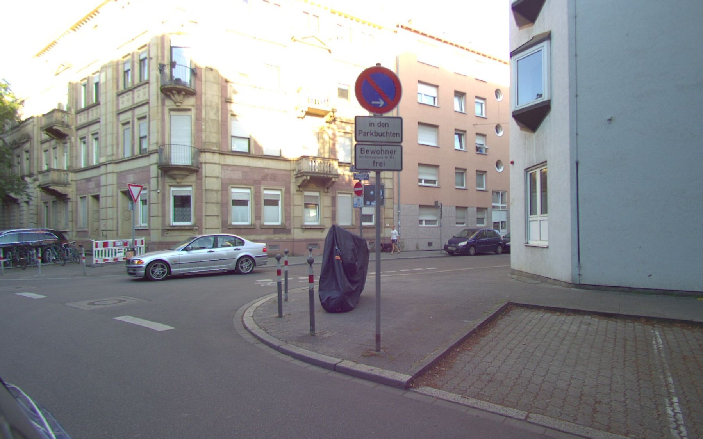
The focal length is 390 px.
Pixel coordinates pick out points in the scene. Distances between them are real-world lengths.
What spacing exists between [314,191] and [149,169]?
27.1 ft

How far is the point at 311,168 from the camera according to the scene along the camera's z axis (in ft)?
67.4

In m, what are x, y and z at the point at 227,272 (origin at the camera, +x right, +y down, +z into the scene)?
(-4.12, 1.70, 12.90)

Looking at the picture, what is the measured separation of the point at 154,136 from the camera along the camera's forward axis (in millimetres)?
18680

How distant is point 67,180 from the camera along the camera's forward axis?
24.1 meters

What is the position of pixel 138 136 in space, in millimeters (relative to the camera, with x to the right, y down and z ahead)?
(-10945, -4125, 20024)

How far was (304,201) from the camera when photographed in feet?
70.4

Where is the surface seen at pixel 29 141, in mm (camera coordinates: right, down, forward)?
(-23701, -5553, 28647)

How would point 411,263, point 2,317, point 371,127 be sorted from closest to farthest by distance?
point 371,127
point 2,317
point 411,263

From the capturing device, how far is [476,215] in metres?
29.0

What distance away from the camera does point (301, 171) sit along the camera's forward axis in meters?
20.3

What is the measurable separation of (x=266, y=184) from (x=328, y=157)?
395cm

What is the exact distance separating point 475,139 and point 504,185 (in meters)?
4.43

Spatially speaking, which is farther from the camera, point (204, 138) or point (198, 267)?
point (204, 138)

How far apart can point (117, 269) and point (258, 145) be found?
855 centimetres

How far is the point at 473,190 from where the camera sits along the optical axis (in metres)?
28.8

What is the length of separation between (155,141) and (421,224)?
16614mm

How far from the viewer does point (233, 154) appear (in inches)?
761

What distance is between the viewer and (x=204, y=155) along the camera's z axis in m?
18.6

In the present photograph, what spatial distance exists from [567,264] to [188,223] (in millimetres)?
15914

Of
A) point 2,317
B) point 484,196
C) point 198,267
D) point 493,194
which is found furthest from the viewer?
point 493,194

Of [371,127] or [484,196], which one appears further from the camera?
[484,196]

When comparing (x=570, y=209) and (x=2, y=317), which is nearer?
(x=2, y=317)
